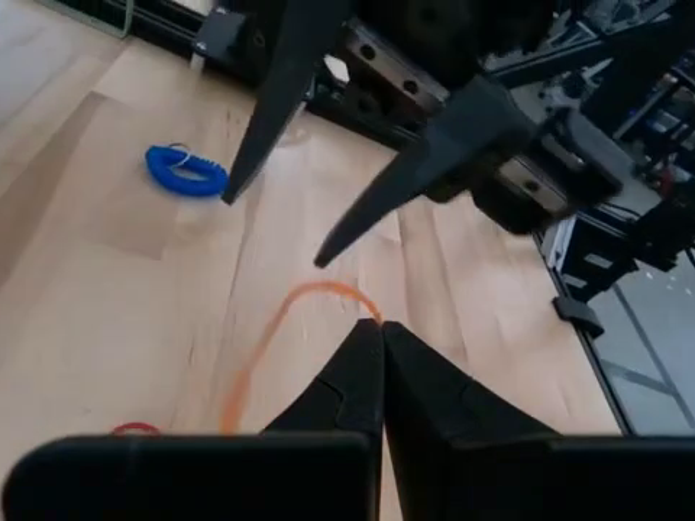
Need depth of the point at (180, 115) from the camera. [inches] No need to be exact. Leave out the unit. 15
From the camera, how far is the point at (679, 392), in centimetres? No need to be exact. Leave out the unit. 220
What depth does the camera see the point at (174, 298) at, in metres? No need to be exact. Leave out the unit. 0.27
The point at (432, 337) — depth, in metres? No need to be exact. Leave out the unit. 0.35
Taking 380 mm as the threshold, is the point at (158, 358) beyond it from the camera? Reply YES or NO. NO
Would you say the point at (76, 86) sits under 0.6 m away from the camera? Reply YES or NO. YES
